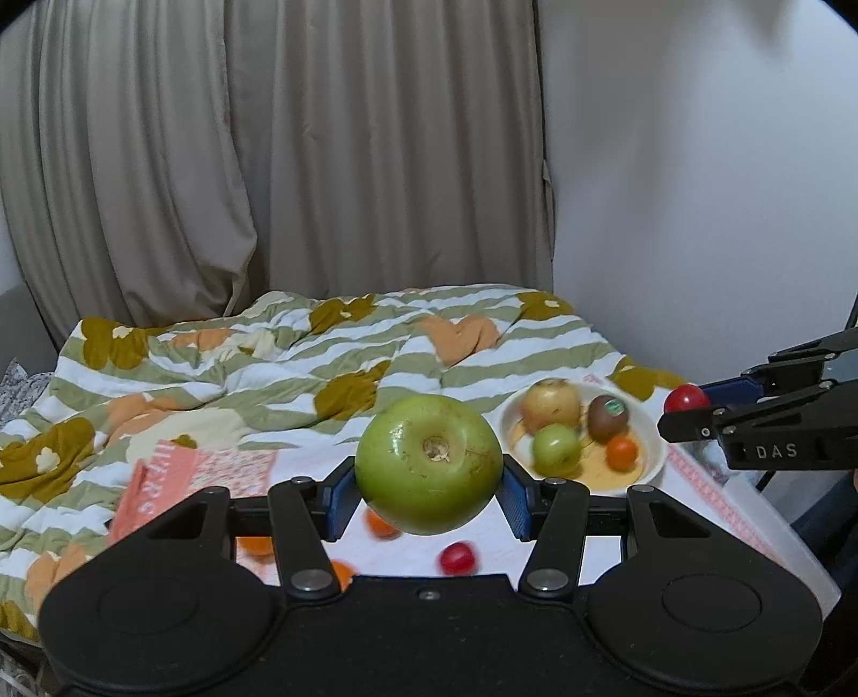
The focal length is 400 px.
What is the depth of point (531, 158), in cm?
131.4
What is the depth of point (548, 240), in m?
1.44
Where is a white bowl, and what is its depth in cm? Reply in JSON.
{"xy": [652, 456], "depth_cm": 39.4}
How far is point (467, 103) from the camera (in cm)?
122.6
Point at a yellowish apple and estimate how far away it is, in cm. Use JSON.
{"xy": [551, 410], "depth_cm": 42.6}
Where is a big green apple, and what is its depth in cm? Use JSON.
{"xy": [429, 464], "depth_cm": 12.2}
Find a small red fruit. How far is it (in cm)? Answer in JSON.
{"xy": [457, 558], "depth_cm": 30.8}
